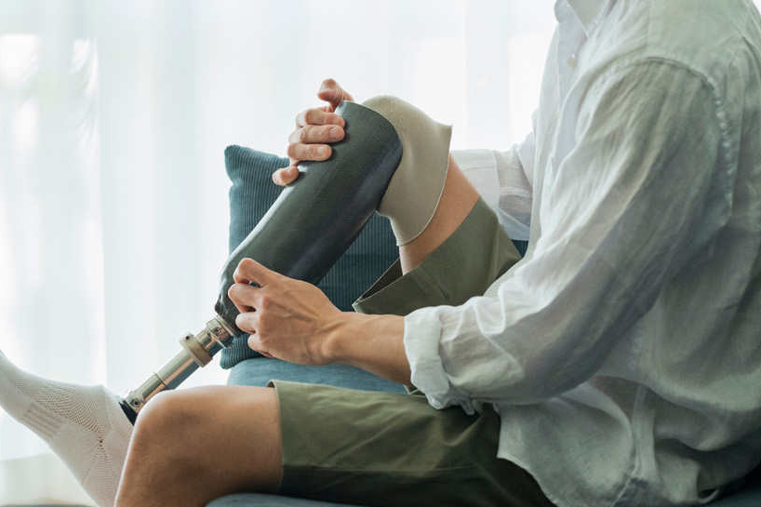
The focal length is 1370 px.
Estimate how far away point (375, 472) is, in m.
1.554
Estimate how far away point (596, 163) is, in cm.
142.3
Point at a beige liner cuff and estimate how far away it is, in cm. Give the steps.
Pixel: (412, 166)
Endpoints: (410, 104), (416, 236)
Apparent size = sqrt((416 - 410)^2 + (236 - 104)^2) = 132 px
Physical size ≈ 18.7 cm
Depth = focal length * physical size / apparent size = 1370 * 18.7 / 132 = 194.1 cm
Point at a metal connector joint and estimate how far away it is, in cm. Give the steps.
Pixel: (181, 363)
Endpoints: (124, 411), (230, 322)
Apparent size = sqrt((230 - 124)^2 + (411 - 322)^2) = 138 px
Physical size ≈ 20.1 cm
Depth = focal length * physical size / apparent size = 1370 * 20.1 / 138 = 199.5 cm
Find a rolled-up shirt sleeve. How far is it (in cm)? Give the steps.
Pixel: (591, 242)
Endpoints: (442, 406), (710, 86)
Apparent size = sqrt((710 - 442)^2 + (406 - 86)^2) = 417 px
Physical size ≈ 43.4 cm
Depth = focal length * physical size / apparent size = 1370 * 43.4 / 417 = 142.6 cm
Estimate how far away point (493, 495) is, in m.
1.555
